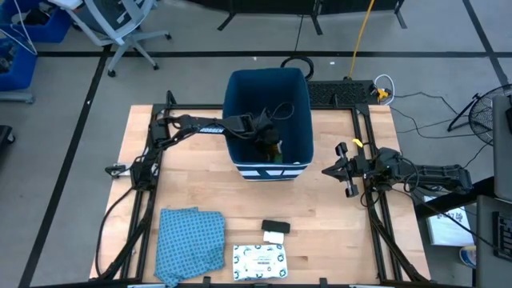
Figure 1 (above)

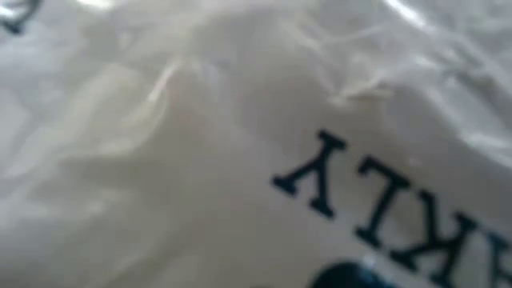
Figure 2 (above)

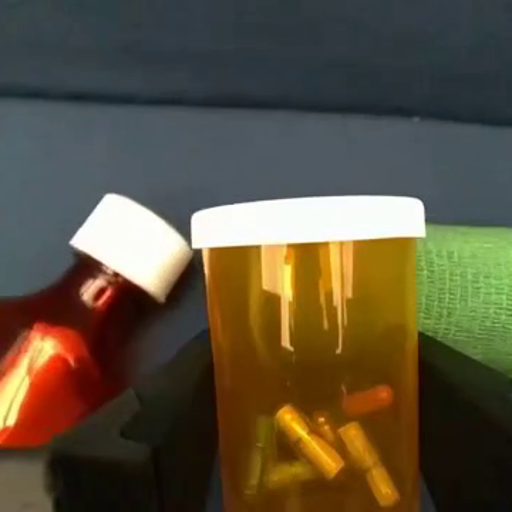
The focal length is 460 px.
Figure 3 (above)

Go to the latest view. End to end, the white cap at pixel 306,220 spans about 4 cm.
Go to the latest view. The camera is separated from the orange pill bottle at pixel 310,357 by 8 cm.
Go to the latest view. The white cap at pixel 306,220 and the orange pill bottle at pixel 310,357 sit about 2 cm from each other.
